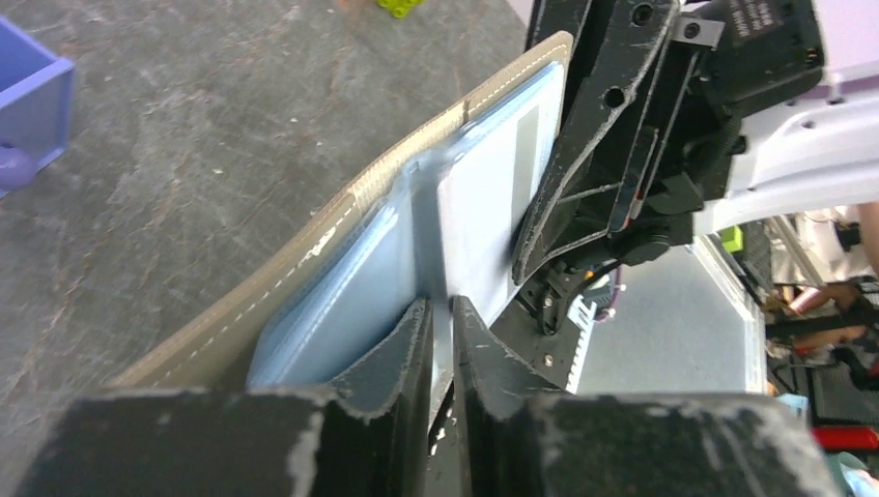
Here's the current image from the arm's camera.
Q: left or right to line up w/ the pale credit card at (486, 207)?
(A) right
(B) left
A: (A)
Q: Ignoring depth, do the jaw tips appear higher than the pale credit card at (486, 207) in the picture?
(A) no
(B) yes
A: (A)
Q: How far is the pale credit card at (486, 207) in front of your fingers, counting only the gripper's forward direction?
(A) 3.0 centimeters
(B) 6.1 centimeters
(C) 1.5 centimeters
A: (C)
